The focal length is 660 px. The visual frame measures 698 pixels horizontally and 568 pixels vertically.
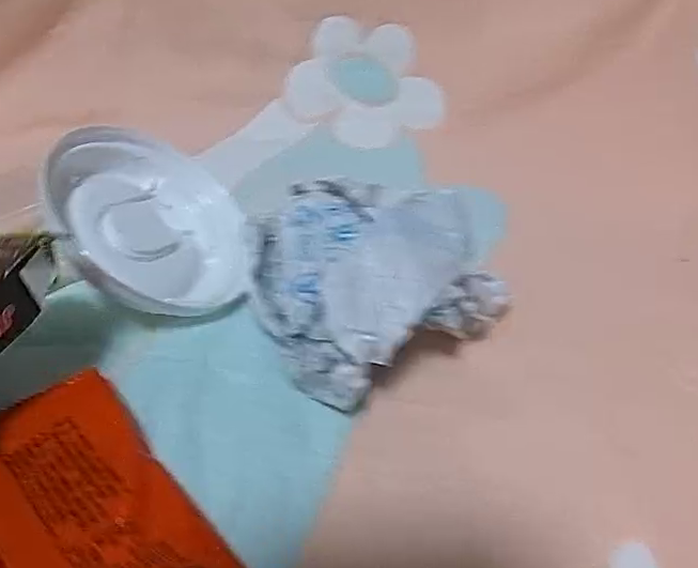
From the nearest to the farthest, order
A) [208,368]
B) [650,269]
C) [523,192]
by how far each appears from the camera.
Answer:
[208,368] → [650,269] → [523,192]

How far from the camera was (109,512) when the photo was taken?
15.8 centimetres

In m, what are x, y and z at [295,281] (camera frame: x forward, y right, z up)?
(0.215, -0.017, 0.001)

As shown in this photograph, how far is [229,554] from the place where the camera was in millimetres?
160

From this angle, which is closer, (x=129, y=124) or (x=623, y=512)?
(x=623, y=512)

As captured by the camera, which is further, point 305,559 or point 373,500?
point 373,500

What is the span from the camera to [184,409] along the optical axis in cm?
21.2

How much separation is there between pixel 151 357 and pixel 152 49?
0.25 metres

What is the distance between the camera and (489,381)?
0.789ft

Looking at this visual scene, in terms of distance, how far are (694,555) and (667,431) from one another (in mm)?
55

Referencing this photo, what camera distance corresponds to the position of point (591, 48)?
0.40 metres

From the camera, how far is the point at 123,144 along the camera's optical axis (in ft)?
0.88

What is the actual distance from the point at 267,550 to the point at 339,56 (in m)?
0.33

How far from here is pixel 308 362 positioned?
0.692 feet

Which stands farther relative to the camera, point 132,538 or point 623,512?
point 623,512

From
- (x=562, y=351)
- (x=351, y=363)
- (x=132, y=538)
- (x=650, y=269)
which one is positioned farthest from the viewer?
(x=650, y=269)

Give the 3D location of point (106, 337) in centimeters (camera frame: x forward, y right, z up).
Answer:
(23.9, -9.2, -1.9)

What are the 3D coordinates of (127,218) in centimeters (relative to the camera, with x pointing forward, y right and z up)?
(25.6, -8.8, 2.8)

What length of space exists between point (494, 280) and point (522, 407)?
5.5 centimetres

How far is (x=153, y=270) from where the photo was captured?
0.25 m

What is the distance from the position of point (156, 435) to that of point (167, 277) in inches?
2.90

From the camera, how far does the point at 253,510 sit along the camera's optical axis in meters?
0.18
